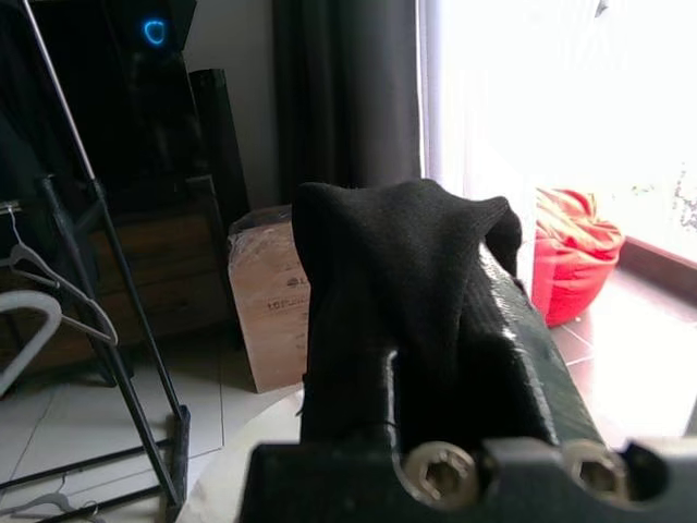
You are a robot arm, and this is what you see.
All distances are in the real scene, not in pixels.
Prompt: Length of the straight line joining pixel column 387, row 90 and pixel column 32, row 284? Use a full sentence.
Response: The direct distance between pixel column 387, row 90 and pixel column 32, row 284 works out to 835 millimeters.

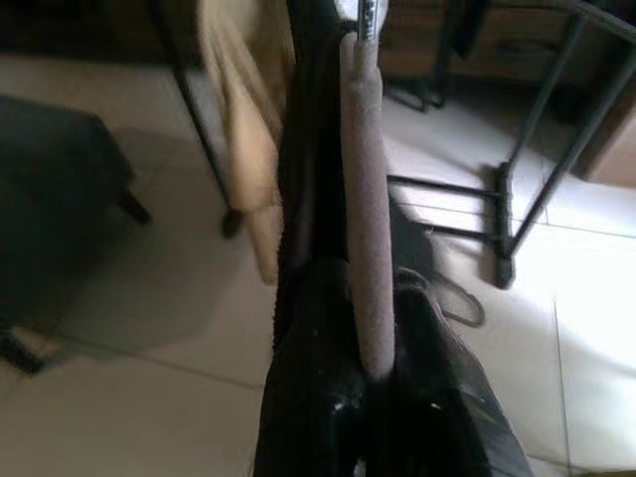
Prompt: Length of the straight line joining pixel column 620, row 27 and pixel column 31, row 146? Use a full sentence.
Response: The direct distance between pixel column 620, row 27 and pixel column 31, row 146 works out to 1015 millimeters.

